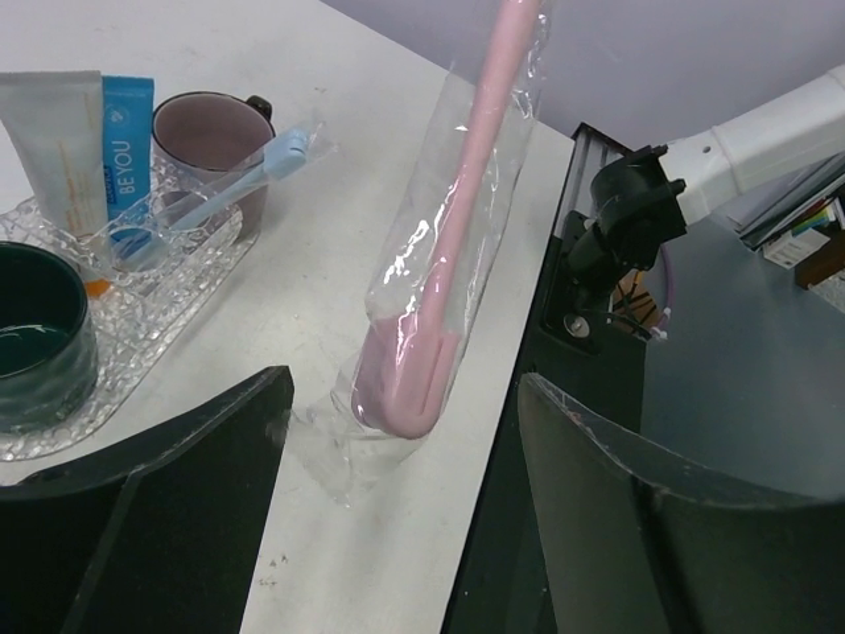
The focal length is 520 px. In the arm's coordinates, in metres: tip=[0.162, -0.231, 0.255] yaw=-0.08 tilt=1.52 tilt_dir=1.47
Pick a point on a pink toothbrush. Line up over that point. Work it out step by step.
Pink toothbrush: pixel (400, 388)
Spot straight below the gripper: (402, 382)
Error right in the picture ≈ -0.009 m
Error up in the picture ≈ -0.019 m
Picture right, in the arm's axes = (cos(yaw), sin(yaw)) = (cos(-0.08), sin(-0.08)) = (0.997, -0.080)
Picture up, in the arm's axes = (-sin(yaw), cos(yaw)) = (0.080, 0.997)
Move = error right × picture right + error up × picture up = -0.009 × (0.997, -0.080) + (-0.019) × (0.080, 0.997) = (-0.010, -0.018) m
Goal = tip + move = (0.162, -0.231) + (-0.010, -0.018) = (0.152, -0.249) m
Distance to move = √((-0.010)² + (-0.018)²) = 0.021 m
Lined up to begin with (within 0.02 m)? 0.021 ≥ 0.02, so no
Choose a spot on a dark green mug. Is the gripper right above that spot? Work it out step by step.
Dark green mug: pixel (54, 320)
Spot straight below the gripper: (402, 382)
Error right in the picture ≈ -0.176 m
Error up in the picture ≈ 0.122 m
Picture right, in the arm's axes = (cos(yaw), sin(yaw)) = (cos(-0.08), sin(-0.08)) = (0.997, -0.080)
Picture up, in the arm's axes = (-sin(yaw), cos(yaw)) = (0.080, 0.997)
Move = error right × picture right + error up × picture up = -0.176 × (0.997, -0.080) + 0.122 × (0.080, 0.997) = (-0.166, 0.136) m
Goal = tip + move = (0.162, -0.231) + (-0.166, 0.136) = (-0.004, -0.095) m
Distance to move = √((-0.166)² + 0.136²) = 0.215 m
Lined up (within 0.02 m)? 0.215 ≥ 0.02, so no
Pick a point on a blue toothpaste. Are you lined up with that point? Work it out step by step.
Blue toothpaste: pixel (127, 95)
Spot straight below the gripper: (402, 382)
Error right in the picture ≈ -0.148 m
Error up in the picture ≈ 0.206 m
Picture right, in the arm's axes = (cos(yaw), sin(yaw)) = (cos(-0.08), sin(-0.08)) = (0.997, -0.080)
Picture up, in the arm's axes = (-sin(yaw), cos(yaw)) = (0.080, 0.997)
Move = error right × picture right + error up × picture up = -0.148 × (0.997, -0.080) + 0.206 × (0.080, 0.997) = (-0.131, 0.217) m
Goal = tip + move = (0.162, -0.231) + (-0.131, 0.217) = (0.031, -0.014) m
Distance to move = √((-0.131)² + 0.217²) = 0.253 m
Lined up (within 0.02 m)? 0.253 ≥ 0.02, so no
